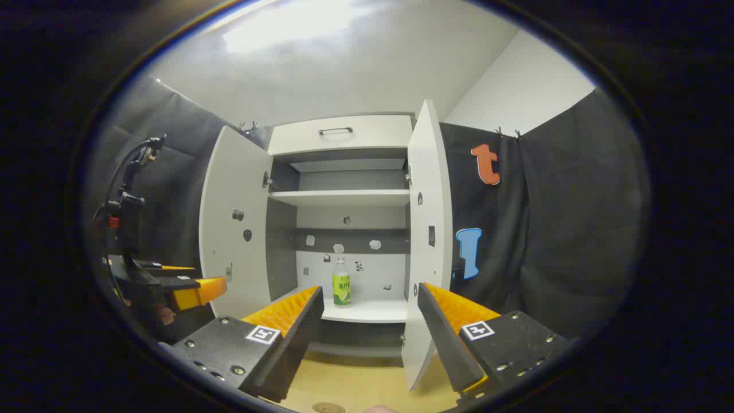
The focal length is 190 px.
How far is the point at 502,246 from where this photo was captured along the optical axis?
80.7 cm

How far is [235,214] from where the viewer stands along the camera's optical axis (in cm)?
38.5

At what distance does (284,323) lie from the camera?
3.16 inches

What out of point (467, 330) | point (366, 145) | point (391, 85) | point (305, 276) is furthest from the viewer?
point (391, 85)

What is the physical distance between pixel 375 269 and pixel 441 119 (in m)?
2.547

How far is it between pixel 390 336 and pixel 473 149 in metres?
1.170

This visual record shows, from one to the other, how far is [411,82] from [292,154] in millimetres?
1859

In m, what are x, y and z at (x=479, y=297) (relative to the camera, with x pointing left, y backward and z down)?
(-0.641, -0.802, 0.566)

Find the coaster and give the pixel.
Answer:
(328, 408)

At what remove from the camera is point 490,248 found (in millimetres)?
818

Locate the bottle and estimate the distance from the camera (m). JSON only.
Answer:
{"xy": [342, 289], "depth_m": 0.607}

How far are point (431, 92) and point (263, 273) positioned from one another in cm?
245.1

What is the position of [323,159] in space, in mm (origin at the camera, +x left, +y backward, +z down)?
(165, -645, -217)

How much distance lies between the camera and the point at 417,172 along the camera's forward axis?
17.13 inches

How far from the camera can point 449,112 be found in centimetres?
203.9

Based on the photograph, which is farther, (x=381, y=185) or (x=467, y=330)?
(x=381, y=185)

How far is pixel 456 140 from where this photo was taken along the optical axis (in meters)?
0.888

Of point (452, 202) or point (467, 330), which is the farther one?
point (452, 202)

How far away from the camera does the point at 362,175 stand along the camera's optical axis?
83.0cm
